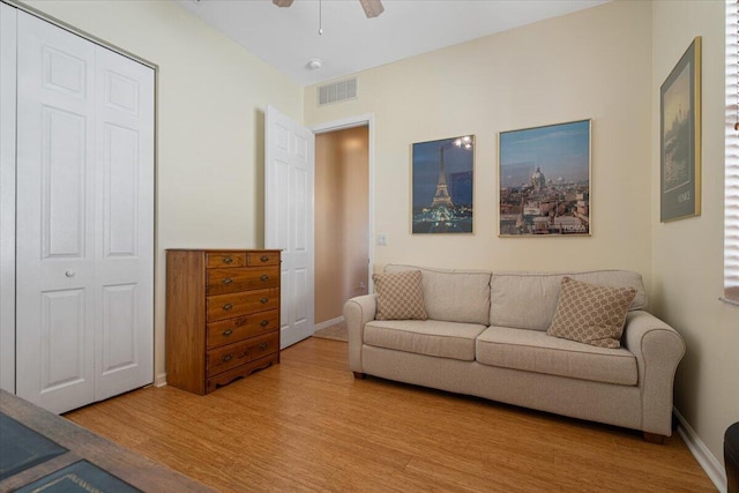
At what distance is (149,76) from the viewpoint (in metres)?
2.56

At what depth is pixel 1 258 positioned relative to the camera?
1.88 meters

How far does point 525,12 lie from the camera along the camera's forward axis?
280 centimetres

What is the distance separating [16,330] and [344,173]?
369cm

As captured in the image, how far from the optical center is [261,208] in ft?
11.6

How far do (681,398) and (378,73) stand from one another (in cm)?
368

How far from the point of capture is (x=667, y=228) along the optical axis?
225 centimetres

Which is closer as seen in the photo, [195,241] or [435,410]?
[435,410]

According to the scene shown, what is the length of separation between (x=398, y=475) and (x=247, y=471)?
2.36 feet

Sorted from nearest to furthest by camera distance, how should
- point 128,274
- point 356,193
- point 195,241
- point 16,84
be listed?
point 16,84, point 128,274, point 195,241, point 356,193

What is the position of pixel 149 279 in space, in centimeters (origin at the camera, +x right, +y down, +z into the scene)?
(-167, 25, 258)

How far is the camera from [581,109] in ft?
9.12

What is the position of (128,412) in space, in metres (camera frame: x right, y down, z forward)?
(-1.55, 1.07, 2.18)

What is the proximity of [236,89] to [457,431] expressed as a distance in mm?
3389

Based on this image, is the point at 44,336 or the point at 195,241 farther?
the point at 195,241

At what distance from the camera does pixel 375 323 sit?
2.74m

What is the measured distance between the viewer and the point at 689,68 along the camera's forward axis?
73.7 inches

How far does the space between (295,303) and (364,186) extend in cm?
220

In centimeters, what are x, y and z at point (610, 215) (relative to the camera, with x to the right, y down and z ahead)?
(191, -25, 269)

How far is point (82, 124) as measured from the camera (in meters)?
2.19

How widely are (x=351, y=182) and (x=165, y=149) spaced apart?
267 centimetres

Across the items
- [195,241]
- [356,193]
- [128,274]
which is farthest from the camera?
[356,193]

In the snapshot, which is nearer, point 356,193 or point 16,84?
point 16,84
